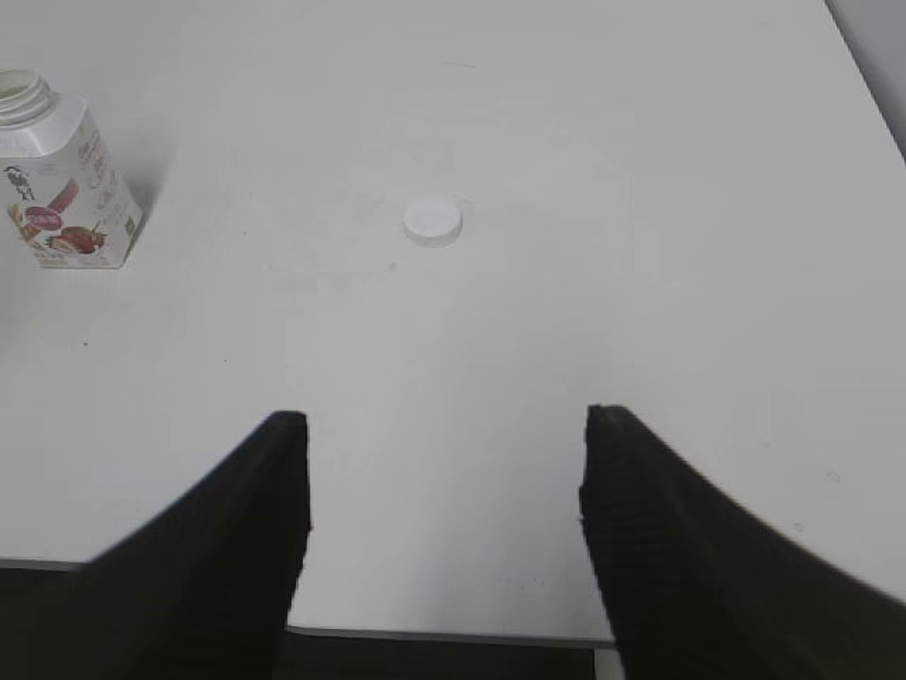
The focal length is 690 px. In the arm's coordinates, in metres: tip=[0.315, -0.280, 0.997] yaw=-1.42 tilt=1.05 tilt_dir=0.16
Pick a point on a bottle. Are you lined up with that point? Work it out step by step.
Bottle: pixel (71, 206)
Going straight down, the gripper lands at: (451, 678)
Error right in the picture ~ -0.218 m
Error up in the picture ~ 0.242 m
Picture right, in the arm's axes = (cos(yaw), sin(yaw)) = (cos(-1.42), sin(-1.42)) = (0.150, -0.989)
Picture up, in the arm's axes = (-sin(yaw), cos(yaw)) = (0.989, 0.150)
Move = error right * picture right + error up * picture up = -0.218 * (0.150, -0.989) + 0.242 * (0.989, 0.150) = (0.207, 0.252) m
Goal = tip + move = (0.315, -0.280) + (0.207, 0.252) = (0.522, -0.028) m
Distance to move = sqrt(0.207**2 + 0.252**2) = 0.326 m
Lined up (within 0.02 m)? 0.326 >= 0.02, so no
